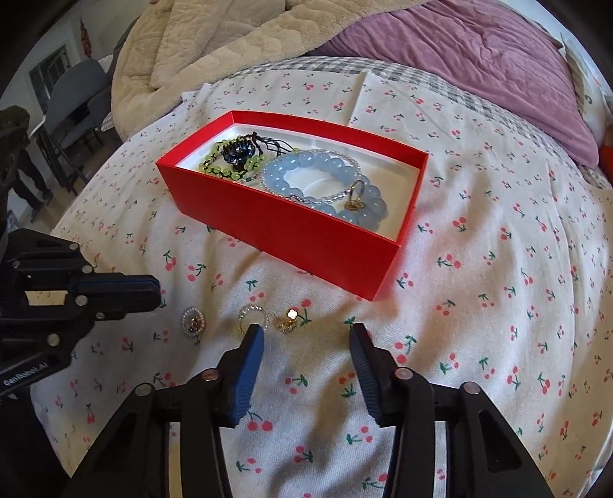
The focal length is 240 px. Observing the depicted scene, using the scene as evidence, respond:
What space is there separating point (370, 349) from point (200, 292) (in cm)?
11.4

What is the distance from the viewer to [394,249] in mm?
95

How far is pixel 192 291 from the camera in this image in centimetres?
14.7

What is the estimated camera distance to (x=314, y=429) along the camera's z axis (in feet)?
0.334

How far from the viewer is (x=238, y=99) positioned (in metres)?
0.292

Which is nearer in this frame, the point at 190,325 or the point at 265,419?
the point at 265,419

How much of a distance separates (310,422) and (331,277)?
8.3 cm

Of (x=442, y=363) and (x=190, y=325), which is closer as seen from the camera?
(x=442, y=363)

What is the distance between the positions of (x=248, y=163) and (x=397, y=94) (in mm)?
233

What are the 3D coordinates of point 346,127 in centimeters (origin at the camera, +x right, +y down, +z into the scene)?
(2.8, -10.2, 14.6)

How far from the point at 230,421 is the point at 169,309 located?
0.358ft

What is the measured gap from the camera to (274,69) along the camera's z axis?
1.015 ft

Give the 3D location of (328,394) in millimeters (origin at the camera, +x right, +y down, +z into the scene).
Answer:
(11, 65, 111)

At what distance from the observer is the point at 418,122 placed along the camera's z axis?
0.222 m

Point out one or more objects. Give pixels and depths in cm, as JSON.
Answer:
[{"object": "bed sheet", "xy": [498, 268], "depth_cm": 13.3}]

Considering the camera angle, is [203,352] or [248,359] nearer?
[248,359]

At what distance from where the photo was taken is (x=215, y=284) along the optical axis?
147 millimetres

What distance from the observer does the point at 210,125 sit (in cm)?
16.6
